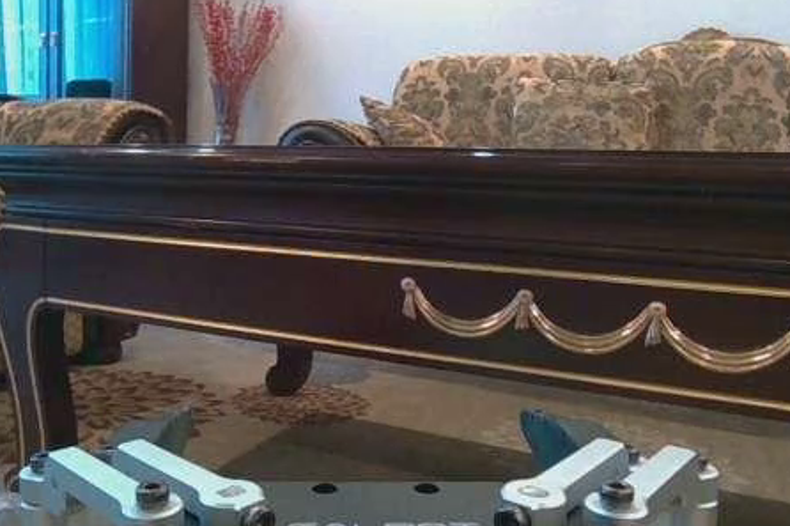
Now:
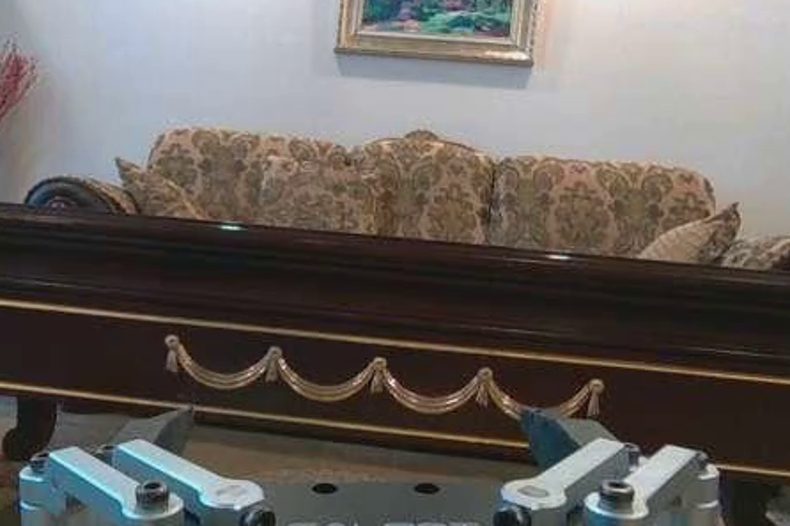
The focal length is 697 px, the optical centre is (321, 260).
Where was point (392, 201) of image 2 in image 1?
[668, 115]
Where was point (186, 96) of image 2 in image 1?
[430, 25]
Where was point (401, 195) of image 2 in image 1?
[680, 108]
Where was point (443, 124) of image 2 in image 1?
[736, 18]
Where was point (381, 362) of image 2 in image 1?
[660, 308]
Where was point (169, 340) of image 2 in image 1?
[405, 283]
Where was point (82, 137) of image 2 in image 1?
[330, 80]
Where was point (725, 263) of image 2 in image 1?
out of view
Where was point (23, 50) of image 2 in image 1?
[271, 1]
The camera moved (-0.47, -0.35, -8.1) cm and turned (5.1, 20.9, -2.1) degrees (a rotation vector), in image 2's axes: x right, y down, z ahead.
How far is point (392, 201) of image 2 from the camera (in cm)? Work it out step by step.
Same point in image 1: (668, 115)
Lens distortion: small
With the camera's turn undone = (668, 115) rotated by (-5.1, -20.9, 2.1) degrees = (390, 198)
Disparity in y = 198 - 201 = -3 px, too small to triangulate
Estimated depth ~ 251.5 cm
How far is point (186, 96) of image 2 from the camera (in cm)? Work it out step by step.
Same point in image 1: (430, 25)
Lens distortion: small
With the camera's turn undone = (430, 25) rotated by (-5.1, -20.9, 2.1) degrees = (180, 91)
Disparity in x = 180 - 186 = -6 px, too small to triangulate
Estimated depth ~ 293.3 cm
